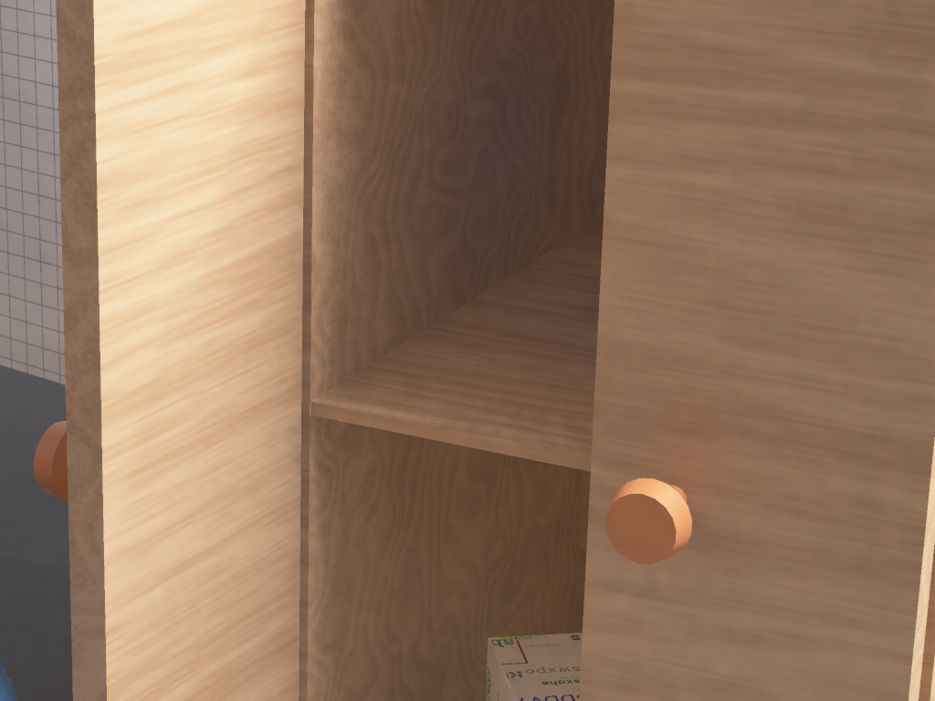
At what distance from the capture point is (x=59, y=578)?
125.2 centimetres

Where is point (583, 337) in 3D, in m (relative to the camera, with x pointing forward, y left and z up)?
(0.948, -0.045, 0.005)

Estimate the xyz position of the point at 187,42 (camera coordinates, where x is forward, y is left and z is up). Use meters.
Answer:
(0.771, 0.087, 0.096)

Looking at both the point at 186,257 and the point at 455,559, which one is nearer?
the point at 186,257

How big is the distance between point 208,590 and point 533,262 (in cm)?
25.6

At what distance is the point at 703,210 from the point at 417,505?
9.68 inches

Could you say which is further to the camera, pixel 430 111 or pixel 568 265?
pixel 568 265

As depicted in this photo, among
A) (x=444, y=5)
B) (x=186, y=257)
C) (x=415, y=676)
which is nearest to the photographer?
(x=186, y=257)

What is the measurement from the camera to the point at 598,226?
109.1 centimetres

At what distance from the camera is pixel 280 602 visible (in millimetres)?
886

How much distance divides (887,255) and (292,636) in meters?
0.276

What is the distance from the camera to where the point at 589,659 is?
83.5 centimetres

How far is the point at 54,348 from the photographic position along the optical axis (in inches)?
65.81

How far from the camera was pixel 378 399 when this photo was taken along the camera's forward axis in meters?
0.876

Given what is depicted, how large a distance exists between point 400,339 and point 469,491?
0.110 m

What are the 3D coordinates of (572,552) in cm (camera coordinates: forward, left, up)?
(114.2, -4.9, -9.3)

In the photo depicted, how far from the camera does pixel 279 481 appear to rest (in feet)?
2.851

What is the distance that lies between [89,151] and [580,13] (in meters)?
0.348

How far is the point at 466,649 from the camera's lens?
1.043 m

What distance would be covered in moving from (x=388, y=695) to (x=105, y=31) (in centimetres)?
34.5

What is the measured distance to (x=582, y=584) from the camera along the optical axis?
115.4 cm

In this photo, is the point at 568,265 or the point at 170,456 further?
the point at 568,265

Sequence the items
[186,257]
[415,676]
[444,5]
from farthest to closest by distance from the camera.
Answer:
[415,676]
[444,5]
[186,257]
